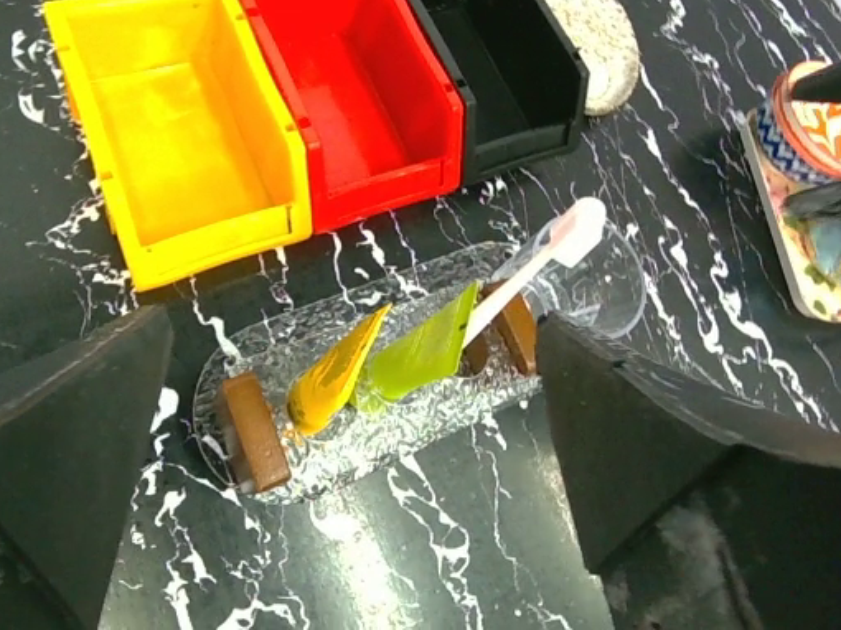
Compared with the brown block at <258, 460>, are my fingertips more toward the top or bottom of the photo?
The fingertips are nearer the top of the photo than the brown block at <258, 460>.
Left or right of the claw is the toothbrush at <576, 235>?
That's right.
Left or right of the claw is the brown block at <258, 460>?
That's left.
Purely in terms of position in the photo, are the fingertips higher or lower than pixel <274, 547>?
In the photo, the fingertips appear higher than pixel <274, 547>.
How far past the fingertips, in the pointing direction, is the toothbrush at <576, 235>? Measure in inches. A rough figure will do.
Something like 5 inches.
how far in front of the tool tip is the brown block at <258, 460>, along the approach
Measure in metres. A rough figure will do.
About 0.04 metres, forward only.
